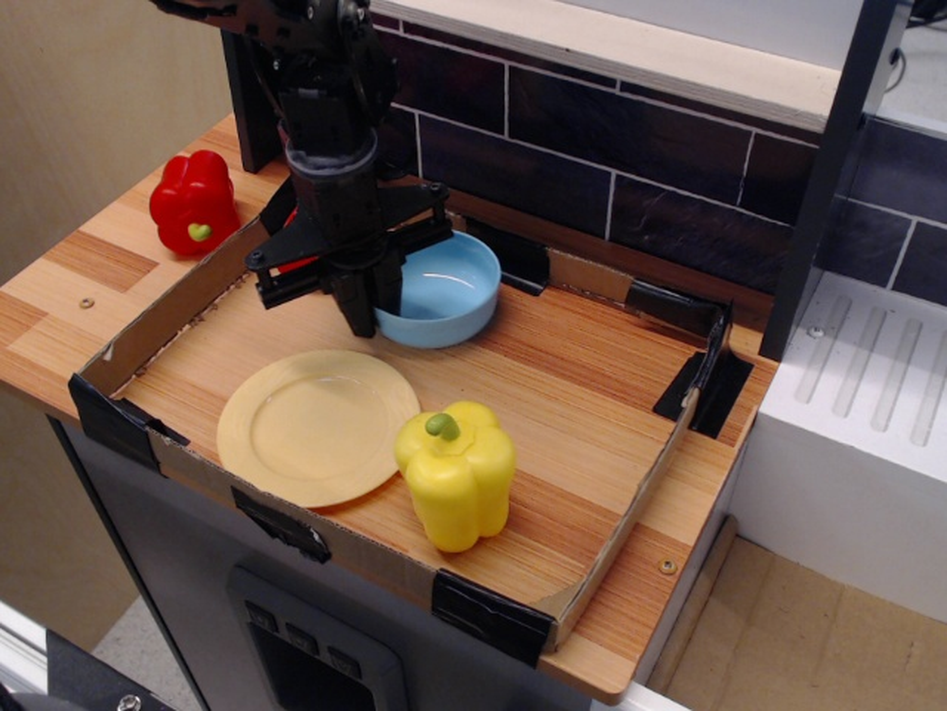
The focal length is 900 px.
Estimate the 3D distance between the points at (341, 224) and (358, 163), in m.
0.037
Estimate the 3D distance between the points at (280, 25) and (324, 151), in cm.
7.3
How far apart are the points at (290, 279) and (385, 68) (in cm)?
11.1
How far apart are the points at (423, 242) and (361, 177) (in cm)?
6.4
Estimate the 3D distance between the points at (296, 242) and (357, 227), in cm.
3.0
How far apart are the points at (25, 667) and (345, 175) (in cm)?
22.2
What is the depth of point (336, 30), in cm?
33.7
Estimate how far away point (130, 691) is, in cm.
24.7
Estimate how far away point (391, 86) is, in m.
0.394
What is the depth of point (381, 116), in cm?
38.7
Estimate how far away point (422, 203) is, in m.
0.435
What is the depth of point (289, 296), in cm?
43.6
